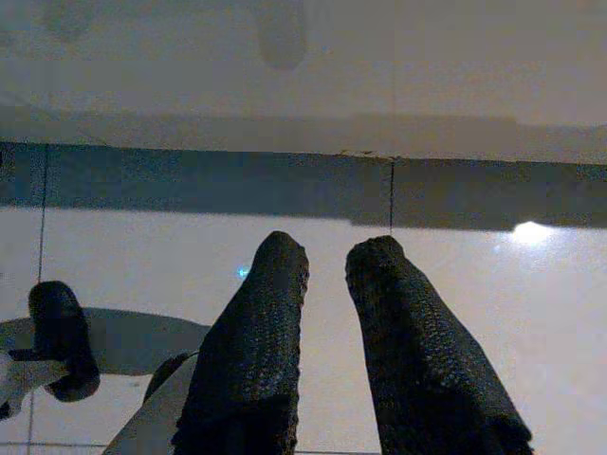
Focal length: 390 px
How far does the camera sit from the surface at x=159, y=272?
23.2in
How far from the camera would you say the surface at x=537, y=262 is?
23.2in
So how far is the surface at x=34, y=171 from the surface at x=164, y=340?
13.3in
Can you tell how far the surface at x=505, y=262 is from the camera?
23.3in
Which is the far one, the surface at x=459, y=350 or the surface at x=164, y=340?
The surface at x=164, y=340
